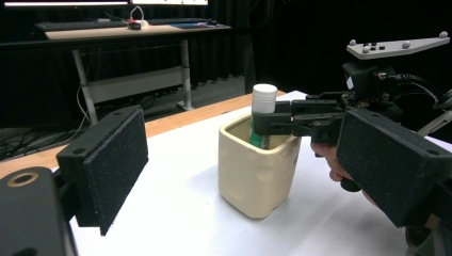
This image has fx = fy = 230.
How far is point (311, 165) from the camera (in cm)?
39.3
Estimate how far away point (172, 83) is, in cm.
192.8
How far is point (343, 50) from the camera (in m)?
1.130
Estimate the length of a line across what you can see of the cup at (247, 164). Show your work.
True size ≈ 10.4 cm
Opposite edges: (219, 150), (290, 185)
Apparent size = sqrt((290 - 219)^2 + (185 - 150)^2) = 79 px
